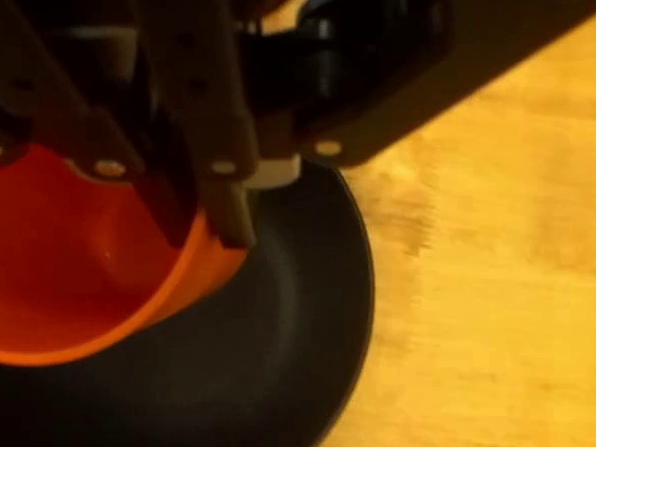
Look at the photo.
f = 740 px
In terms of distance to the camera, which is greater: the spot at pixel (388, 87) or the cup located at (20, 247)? The cup located at (20, 247)
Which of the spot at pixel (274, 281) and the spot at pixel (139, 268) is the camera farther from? The spot at pixel (274, 281)
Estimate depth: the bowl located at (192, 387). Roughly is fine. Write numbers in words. Thirty-three centimetres
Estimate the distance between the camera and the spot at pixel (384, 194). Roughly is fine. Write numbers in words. Thirty-five centimetres
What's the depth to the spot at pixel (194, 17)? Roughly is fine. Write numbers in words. Nine centimetres
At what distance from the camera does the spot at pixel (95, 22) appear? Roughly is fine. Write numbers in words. Ten centimetres
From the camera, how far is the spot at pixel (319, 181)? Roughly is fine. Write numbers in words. Twenty-nine centimetres
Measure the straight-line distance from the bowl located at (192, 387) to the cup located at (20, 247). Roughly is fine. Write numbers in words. Fourteen centimetres
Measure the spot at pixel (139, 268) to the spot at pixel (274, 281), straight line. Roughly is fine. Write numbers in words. Ten centimetres
